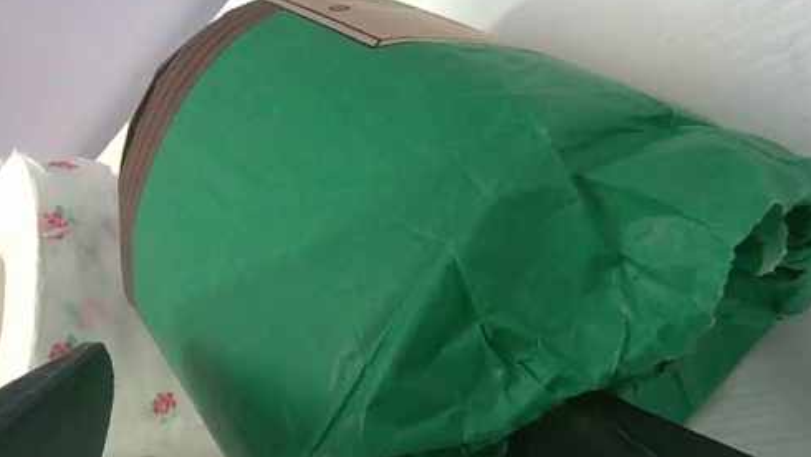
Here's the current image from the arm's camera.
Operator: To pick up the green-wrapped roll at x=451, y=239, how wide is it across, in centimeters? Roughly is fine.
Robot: That'd be about 10 cm.
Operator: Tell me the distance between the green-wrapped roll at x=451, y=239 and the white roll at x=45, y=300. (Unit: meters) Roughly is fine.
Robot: The distance is about 0.15 m.
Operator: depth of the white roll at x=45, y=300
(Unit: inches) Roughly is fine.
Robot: Approximately 8 in.
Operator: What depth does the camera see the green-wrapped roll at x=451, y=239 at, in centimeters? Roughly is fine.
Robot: 11 cm.
